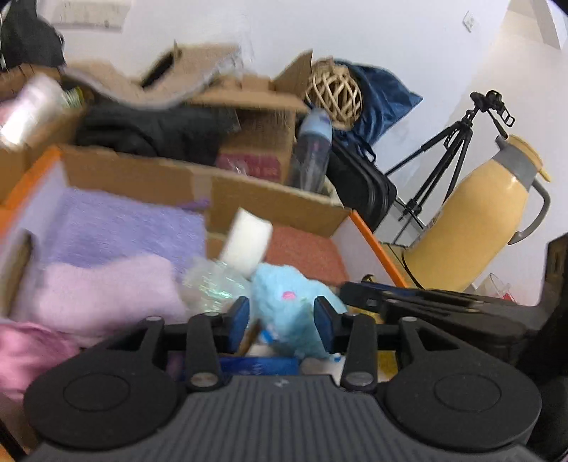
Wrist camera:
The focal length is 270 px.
(1) Point to the yellow thermos, then give the depth in metres.
Solution: (479,220), 0.321m
(2) Locate the blue plush and estimate the distance from the camera (metres).
Solution: (284,302), 0.164m
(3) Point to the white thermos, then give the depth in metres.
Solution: white thermos not found
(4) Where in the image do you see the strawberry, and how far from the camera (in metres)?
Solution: strawberry not visible
